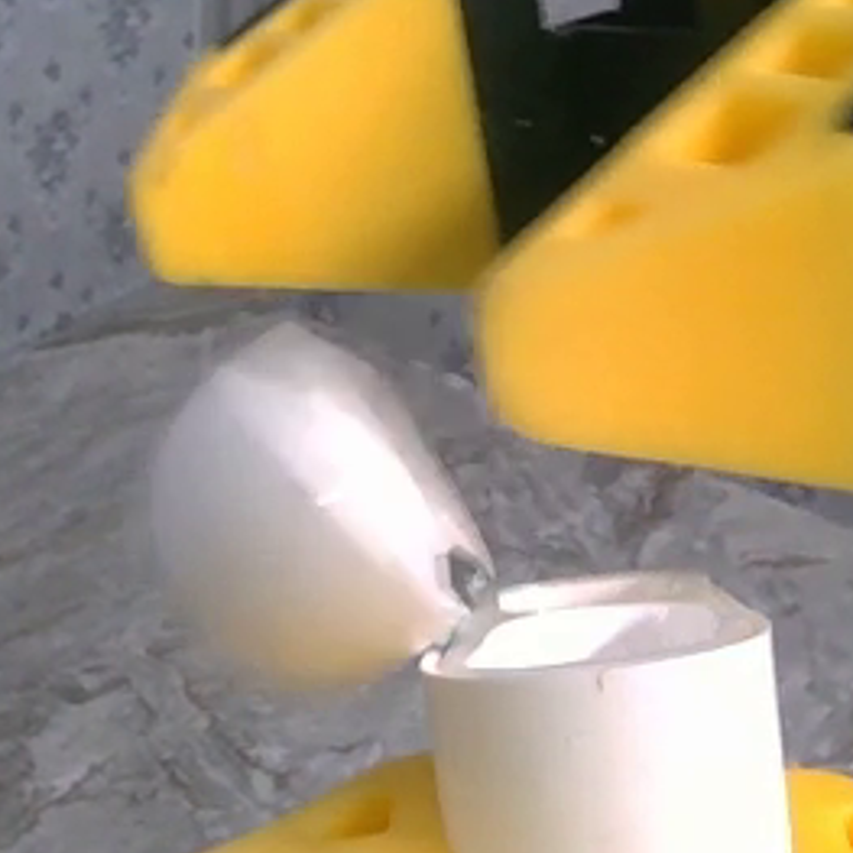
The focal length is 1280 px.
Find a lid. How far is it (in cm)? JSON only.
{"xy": [319, 543], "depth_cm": 6.9}
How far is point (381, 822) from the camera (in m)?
0.082
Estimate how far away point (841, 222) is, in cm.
10.3
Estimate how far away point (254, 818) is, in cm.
46.6
